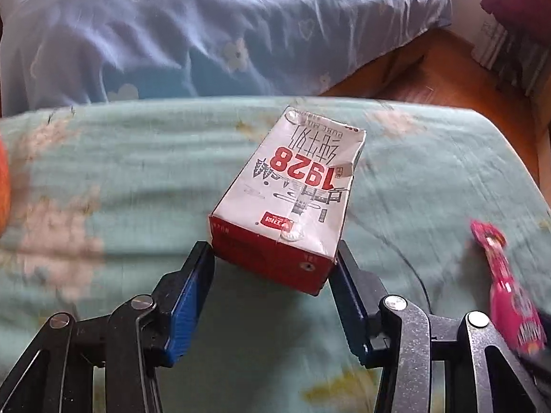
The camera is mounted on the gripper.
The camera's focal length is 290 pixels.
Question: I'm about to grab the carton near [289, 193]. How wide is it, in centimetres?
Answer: Close to 4.6 centimetres.

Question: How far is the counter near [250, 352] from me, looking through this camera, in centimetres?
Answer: Depth: 10.4 centimetres.

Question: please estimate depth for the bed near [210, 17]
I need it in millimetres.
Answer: That's 289 millimetres.

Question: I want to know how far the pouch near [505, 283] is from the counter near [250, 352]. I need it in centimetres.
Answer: approx 13.8 centimetres

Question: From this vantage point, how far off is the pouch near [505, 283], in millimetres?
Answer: Looks like 112 millimetres.

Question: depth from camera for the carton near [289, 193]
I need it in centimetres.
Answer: Depth: 11.7 centimetres.

